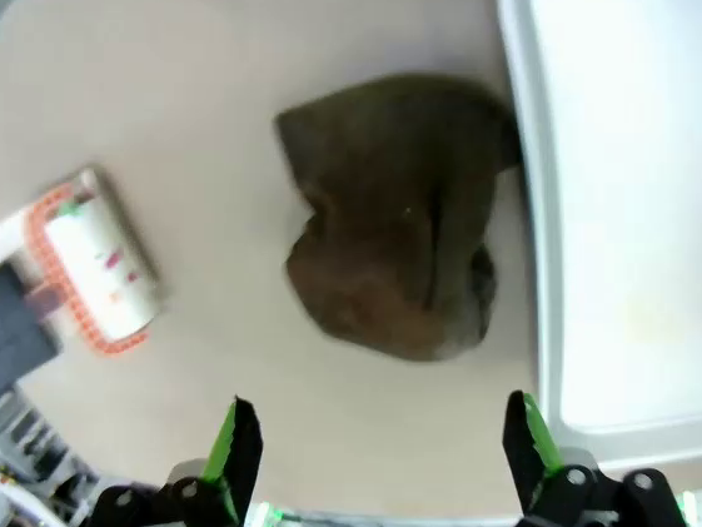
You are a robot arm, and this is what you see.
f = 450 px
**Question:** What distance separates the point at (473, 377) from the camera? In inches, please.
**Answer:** around 12.3 in

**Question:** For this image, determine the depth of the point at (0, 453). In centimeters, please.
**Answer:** around 141.1 cm

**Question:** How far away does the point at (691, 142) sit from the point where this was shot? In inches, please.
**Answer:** around 7.5 in

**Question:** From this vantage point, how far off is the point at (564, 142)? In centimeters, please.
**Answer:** around 21.4 cm

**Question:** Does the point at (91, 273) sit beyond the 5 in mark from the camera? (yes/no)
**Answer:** yes

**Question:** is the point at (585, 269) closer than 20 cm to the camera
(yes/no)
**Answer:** no

